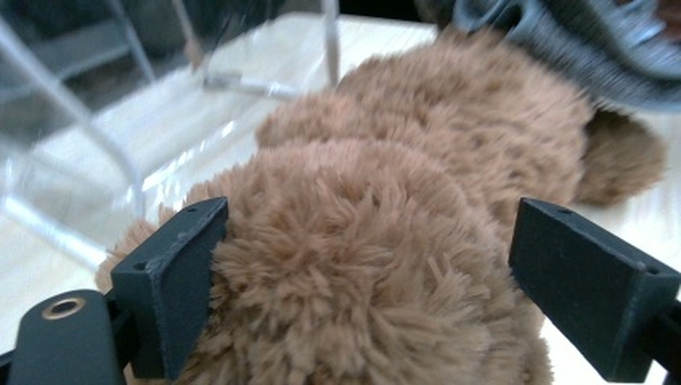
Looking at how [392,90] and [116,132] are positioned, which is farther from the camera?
[116,132]

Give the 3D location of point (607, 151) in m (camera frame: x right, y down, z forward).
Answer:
(0.165, -0.025, 0.214)

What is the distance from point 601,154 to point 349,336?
21.9cm

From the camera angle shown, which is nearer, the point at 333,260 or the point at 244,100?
the point at 333,260

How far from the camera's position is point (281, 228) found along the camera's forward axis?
3.49 inches

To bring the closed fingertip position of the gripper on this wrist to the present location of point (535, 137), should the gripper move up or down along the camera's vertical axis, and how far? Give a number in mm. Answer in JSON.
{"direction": "up", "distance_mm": 33}

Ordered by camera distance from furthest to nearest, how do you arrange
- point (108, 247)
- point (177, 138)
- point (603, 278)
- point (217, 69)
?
point (217, 69), point (177, 138), point (108, 247), point (603, 278)

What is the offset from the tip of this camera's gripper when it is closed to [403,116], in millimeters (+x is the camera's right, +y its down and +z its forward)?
(19, -42, 45)

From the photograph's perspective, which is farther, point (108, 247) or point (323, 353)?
point (108, 247)

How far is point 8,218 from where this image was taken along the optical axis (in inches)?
11.11

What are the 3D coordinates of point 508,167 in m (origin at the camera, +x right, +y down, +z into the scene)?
(0.068, -0.010, 0.141)

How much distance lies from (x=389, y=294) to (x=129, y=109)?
0.423 meters

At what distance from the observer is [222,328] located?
7.9 centimetres

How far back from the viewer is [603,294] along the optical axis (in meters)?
0.070

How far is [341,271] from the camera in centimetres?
8.1

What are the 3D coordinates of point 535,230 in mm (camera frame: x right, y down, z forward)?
(50, 10, 89)

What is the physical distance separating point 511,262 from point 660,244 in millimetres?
192

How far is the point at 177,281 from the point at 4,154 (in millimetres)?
402

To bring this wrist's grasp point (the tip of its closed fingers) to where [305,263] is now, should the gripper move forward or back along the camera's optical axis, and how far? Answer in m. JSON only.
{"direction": "back", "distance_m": 0.031}

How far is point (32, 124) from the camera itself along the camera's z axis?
34.7 centimetres

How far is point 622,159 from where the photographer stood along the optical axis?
0.214 meters

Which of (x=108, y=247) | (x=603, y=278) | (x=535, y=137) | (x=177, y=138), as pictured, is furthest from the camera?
(x=177, y=138)

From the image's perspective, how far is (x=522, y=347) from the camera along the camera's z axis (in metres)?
0.086

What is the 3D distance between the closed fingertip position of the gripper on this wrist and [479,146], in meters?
0.063

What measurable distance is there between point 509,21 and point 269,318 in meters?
0.202

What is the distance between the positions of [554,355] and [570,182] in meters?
0.087

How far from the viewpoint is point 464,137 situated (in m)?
0.145
